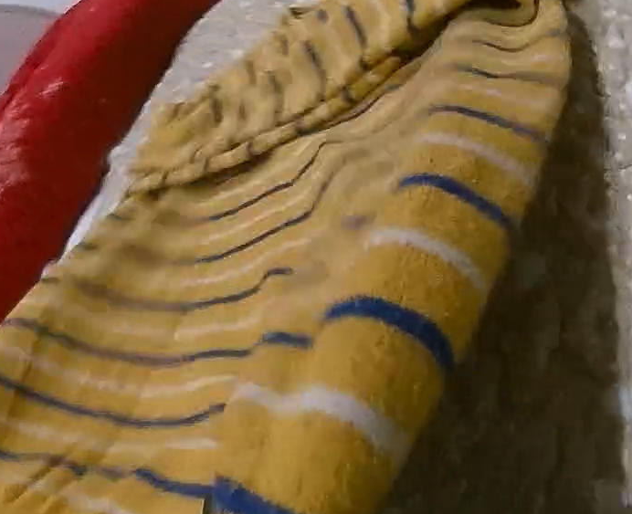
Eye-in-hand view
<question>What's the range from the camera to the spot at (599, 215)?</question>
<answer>approximately 18.0 cm</answer>
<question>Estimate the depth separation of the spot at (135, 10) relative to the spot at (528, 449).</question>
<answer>approximately 60.7 cm</answer>
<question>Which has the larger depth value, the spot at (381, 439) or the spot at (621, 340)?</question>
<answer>the spot at (621, 340)</answer>
